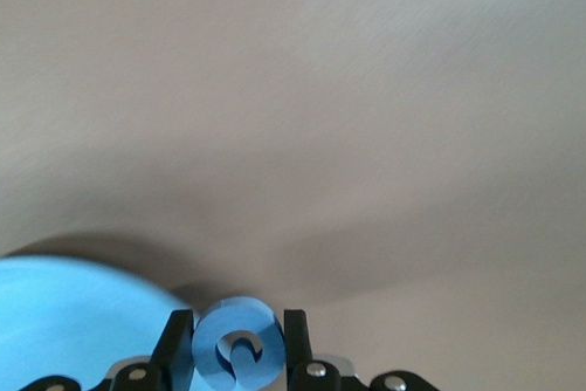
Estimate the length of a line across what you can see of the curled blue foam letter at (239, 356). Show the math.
True size ≈ 3.0 cm
Edges: (230, 299), (245, 389)
Apparent size = √((245 − 230)² + (389 − 299)²) = 91 px
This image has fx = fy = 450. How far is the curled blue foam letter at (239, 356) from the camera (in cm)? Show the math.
Depth = focal length × true size ÷ apparent size = 450 × 3.0 ÷ 91 = 14.8 cm
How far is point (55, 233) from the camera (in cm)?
21.1
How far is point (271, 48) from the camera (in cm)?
19.5
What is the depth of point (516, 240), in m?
0.205
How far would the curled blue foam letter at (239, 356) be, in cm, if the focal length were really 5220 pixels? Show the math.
Depth = focal length × true size ÷ apparent size = 5220 × 3.0 ÷ 91 = 172.1 cm
